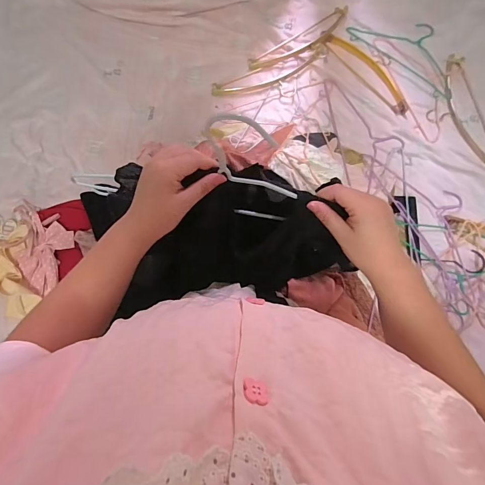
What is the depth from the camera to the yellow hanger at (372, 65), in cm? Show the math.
Edges: (334, 35), (407, 111)
Actual size across the line of sight ~ 32.9 cm
Size in the image = sqrt((407 - 334)**2 + (111 - 35)**2) = 105 px
Focal length ~ 340 px
Distance = focal length * actual size / size in the image = 340 * 32.9 / 105 = 106.5 cm
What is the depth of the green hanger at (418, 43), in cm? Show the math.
Edges: (346, 28), (444, 95)
Actual size across the line of sight ~ 37.5 cm
Size in the image = sqrt((444 - 346)**2 + (95 - 28)**2) = 119 px
Distance = focal length * actual size / size in the image = 340 * 37.5 / 119 = 107.1 cm
